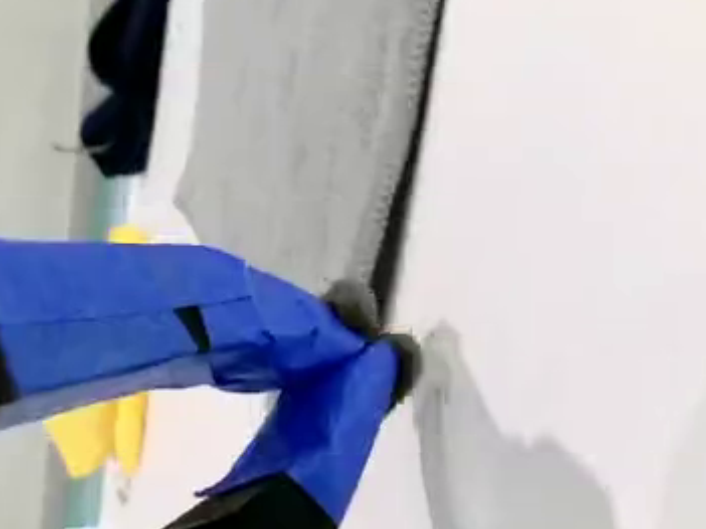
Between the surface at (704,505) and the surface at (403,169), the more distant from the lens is the surface at (403,169).
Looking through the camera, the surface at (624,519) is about 10.6 cm away.
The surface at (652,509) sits 10.1 cm from the camera.
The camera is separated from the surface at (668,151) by 9.9 cm.
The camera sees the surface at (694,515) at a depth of 9.5 cm.
